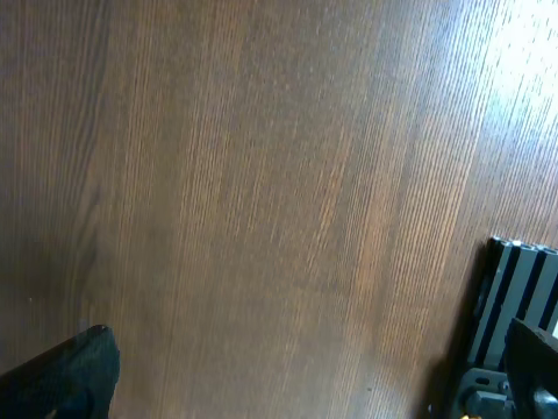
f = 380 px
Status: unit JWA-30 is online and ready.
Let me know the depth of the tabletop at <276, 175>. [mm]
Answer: 301 mm.
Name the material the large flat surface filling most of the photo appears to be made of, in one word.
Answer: Wood
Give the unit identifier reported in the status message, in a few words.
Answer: JWA-30
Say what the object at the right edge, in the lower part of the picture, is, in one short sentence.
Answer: It is a dark device or part with long parallel ridges, partly cut off by the edge of the picture.
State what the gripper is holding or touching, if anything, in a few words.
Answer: Nothing that can be seen
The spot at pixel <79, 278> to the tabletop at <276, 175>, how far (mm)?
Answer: 198 mm.
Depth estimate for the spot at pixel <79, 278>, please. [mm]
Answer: 338 mm.
